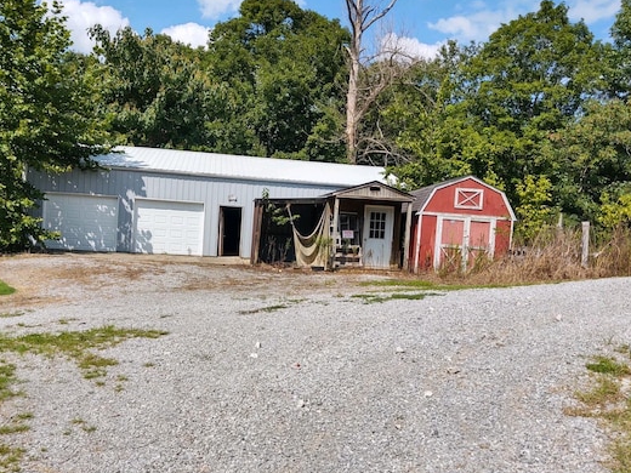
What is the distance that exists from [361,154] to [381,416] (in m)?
29.3

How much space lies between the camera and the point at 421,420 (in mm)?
4702

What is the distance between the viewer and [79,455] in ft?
13.0

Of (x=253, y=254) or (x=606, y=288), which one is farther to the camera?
(x=253, y=254)

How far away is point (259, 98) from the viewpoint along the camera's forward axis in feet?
102

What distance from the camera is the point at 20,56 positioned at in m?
17.0

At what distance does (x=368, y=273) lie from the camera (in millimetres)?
16860

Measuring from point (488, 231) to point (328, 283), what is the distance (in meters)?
6.70

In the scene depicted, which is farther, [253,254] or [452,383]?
[253,254]

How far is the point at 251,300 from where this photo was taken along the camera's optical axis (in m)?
10.9

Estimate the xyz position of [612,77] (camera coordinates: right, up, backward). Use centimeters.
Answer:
(1329, 715, -2498)

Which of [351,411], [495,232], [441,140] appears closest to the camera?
[351,411]

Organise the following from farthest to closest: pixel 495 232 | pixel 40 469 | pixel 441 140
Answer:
pixel 441 140
pixel 495 232
pixel 40 469

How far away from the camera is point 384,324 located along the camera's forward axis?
785 centimetres

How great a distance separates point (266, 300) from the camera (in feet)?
35.7

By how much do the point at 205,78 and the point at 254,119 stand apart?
11.3ft

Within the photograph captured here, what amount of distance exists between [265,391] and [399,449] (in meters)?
1.66

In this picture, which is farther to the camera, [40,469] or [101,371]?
[101,371]

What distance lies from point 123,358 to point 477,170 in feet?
62.7

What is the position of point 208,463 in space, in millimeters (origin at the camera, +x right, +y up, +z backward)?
(-786, -1666, -3949)

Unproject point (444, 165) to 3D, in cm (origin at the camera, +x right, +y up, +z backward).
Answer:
(517, 284, -2206)

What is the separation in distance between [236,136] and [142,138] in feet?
16.3

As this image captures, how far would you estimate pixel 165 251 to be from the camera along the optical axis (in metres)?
20.3
